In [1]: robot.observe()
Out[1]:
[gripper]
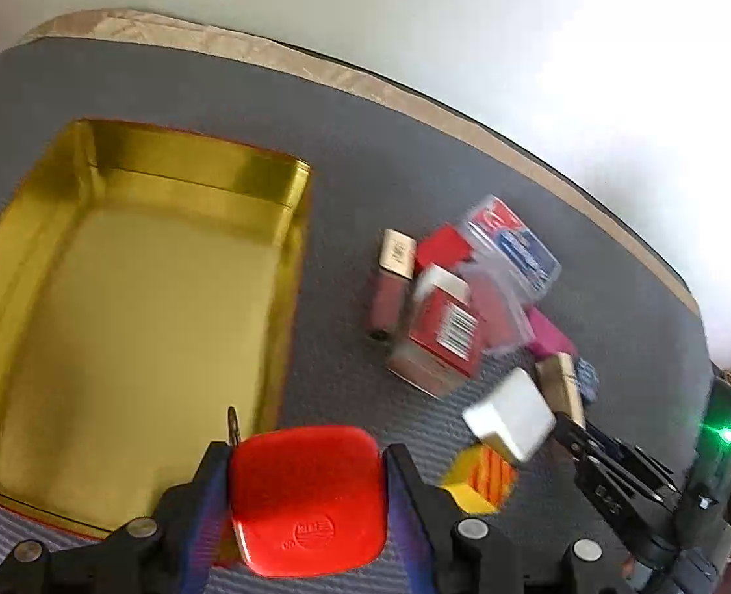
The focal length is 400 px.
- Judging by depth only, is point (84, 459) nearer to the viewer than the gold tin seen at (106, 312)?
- Yes
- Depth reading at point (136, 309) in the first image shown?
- 21.6 centimetres
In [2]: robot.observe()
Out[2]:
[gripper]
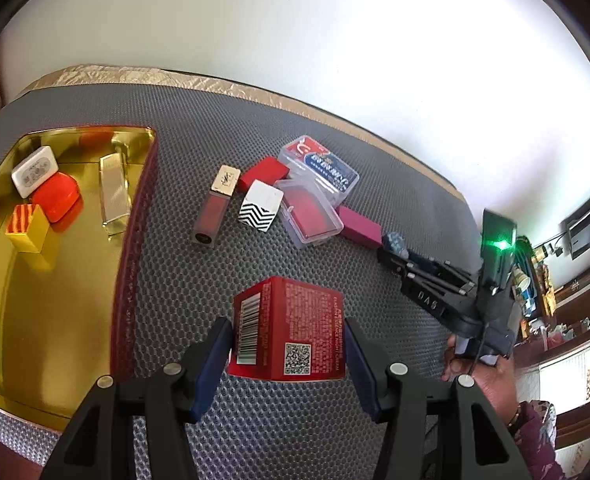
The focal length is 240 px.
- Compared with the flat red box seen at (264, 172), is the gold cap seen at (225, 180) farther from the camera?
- No
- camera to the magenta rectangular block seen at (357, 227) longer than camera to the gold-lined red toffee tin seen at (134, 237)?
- Yes
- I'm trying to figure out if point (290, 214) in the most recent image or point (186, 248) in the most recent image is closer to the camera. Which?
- Point (186, 248) in the most recent image
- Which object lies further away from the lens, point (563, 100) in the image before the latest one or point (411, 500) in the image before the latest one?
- Point (563, 100) in the image before the latest one
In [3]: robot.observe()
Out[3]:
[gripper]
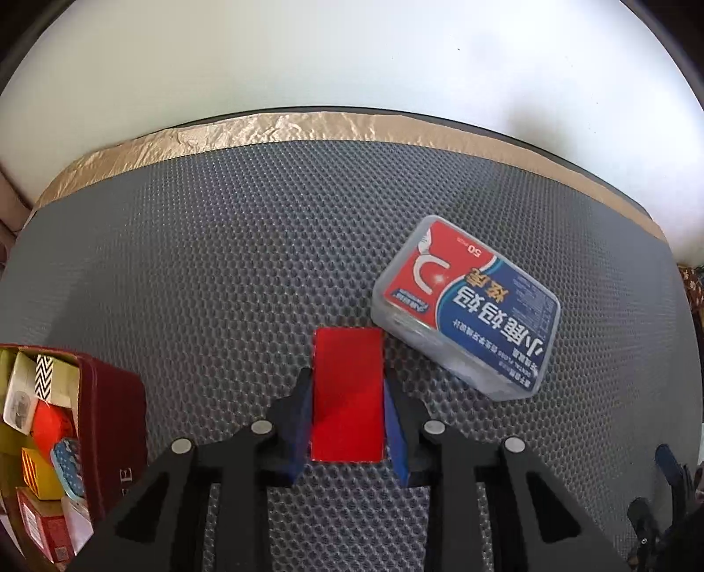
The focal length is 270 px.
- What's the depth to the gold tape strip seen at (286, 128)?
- 20.8 centimetres
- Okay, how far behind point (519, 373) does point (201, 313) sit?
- 4.0 centimetres
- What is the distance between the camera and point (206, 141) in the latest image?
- 20.5 centimetres
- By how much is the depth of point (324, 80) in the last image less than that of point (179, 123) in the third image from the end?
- 9.1 centimetres
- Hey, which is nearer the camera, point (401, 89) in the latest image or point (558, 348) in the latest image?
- Point (558, 348) in the latest image
